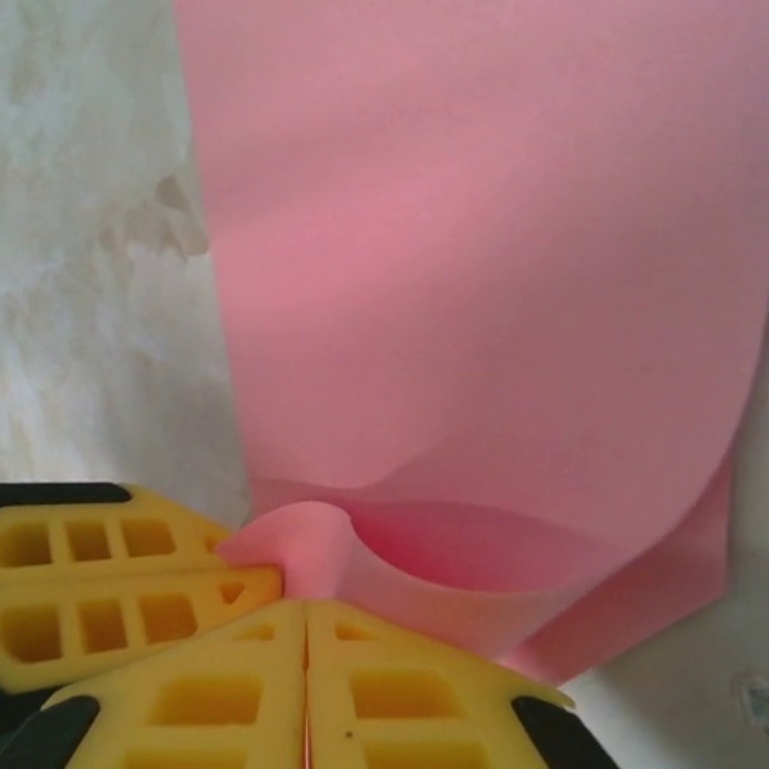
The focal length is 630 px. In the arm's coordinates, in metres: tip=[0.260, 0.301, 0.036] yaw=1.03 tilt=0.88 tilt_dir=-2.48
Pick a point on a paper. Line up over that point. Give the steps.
Paper: pixel (492, 217)
Where the gripper would land: (392, 589)
Offset right in the picture ≈ 0.013 m
Offset up in the picture ≈ 0.059 m
Picture right, in the arm's axes = (cos(yaw), sin(yaw)) = (cos(1.03), sin(1.03)) = (0.515, 0.857)
Picture up, in the arm's axes = (-sin(yaw), cos(yaw)) = (-0.857, 0.515)
Move = offset right × picture right + offset up × picture up = 0.013 × (0.515, 0.857) + 0.059 × (-0.857, 0.515) = (-0.044, 0.042) m
Goal = tip + move = (0.260, 0.301) + (-0.044, 0.042) = (0.216, 0.343) m
Length of the move = √((-0.044)² + 0.042²) = 0.061 m
Lined up to begin with (within 0.02 m)? 0.061 ≥ 0.02, so no
